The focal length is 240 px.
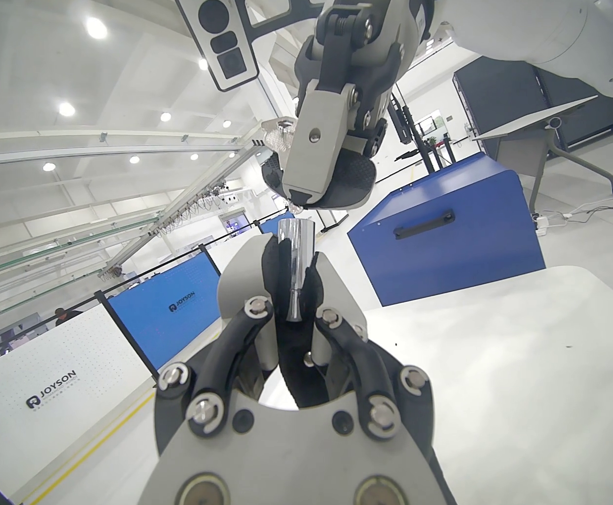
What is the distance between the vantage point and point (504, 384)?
1.019 feet

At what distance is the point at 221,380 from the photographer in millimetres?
63

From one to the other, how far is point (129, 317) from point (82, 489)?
5.136 ft

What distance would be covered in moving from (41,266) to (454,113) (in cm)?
974.4

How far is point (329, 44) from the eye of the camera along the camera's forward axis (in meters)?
0.092

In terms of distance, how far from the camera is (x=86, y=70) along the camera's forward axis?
2745mm

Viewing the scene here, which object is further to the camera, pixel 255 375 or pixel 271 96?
pixel 271 96

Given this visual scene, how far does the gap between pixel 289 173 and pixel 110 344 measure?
315.0 cm

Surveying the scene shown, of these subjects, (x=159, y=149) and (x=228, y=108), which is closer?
(x=159, y=149)

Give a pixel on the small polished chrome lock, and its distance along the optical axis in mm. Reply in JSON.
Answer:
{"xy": [298, 249], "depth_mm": 118}

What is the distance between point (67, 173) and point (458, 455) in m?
6.126

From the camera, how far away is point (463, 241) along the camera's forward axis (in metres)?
0.566

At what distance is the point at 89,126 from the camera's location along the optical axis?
3470 mm

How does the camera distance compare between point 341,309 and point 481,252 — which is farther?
point 481,252

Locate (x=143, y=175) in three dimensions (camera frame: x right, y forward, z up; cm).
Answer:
(-398.3, 544.4, 189.2)

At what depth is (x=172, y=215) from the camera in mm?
6420

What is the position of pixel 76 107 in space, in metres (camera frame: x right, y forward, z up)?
(-3.403, 3.071, 2.159)

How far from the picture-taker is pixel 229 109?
534.2 centimetres
